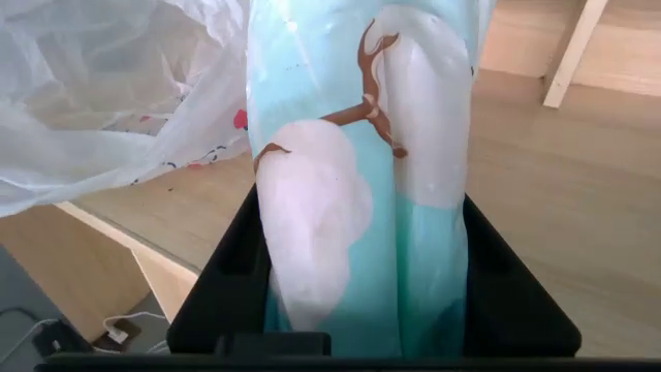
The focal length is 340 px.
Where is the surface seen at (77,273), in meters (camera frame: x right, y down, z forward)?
(-0.802, 0.271, 1.074)

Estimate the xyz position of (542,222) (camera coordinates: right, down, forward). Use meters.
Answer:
(0.166, 0.027, 0.263)

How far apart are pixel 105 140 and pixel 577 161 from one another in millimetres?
466

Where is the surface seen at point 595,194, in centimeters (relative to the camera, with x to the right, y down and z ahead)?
(22.6, 0.6, 28.7)

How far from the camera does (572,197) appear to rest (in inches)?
11.21

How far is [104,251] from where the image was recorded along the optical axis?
109.7cm

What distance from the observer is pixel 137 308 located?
128.4 cm

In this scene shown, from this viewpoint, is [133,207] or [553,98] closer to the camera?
[133,207]

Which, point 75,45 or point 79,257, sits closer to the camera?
point 75,45

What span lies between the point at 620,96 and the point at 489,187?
28.4cm

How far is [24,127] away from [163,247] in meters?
0.21

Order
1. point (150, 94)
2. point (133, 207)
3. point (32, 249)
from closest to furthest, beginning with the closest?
point (133, 207)
point (150, 94)
point (32, 249)

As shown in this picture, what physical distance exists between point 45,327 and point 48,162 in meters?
1.49

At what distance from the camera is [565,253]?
240 mm

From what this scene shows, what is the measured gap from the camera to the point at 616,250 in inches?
9.48

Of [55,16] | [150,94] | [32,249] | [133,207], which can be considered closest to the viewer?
[133,207]

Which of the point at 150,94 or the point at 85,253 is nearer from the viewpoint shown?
the point at 150,94

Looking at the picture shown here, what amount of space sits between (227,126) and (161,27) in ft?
0.75

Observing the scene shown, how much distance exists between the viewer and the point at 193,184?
0.32 metres

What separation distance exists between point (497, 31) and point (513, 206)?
0.34 meters

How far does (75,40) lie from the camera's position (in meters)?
0.39

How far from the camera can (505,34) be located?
1.615 feet

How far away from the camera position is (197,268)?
0.802 feet
